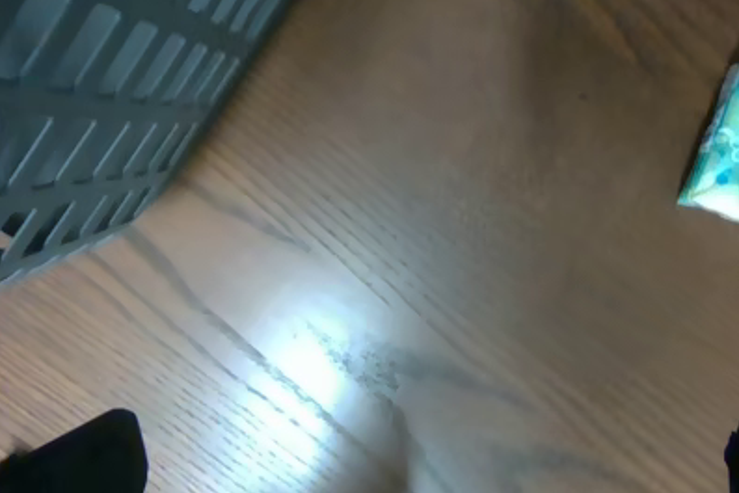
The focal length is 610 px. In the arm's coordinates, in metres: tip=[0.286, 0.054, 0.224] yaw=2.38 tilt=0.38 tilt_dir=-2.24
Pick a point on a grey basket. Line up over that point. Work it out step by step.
Grey basket: pixel (17, 66)
Spot straight below the gripper: (443, 263)
Error right in the image ≈ -0.107 m
Error up in the image ≈ 0.071 m
Image right, in the arm's axes = (cos(yaw), sin(yaw)) = (cos(2.38), sin(2.38)) = (-0.724, 0.690)
Image up, in the arm's axes = (-sin(yaw), cos(yaw)) = (-0.690, -0.724)
Move = error right × image right + error up × image up = -0.107 × (-0.724, 0.690) + 0.071 × (-0.690, -0.724) = (0.028, -0.125) m
New position = tip + move = (0.286, 0.054) + (0.028, -0.125) = (0.314, -0.071) m
Length of the move = √(0.028² + (-0.125)²) = 0.128 m
Already lined up (within 0.02 m)? 0.128 ≥ 0.02, so no
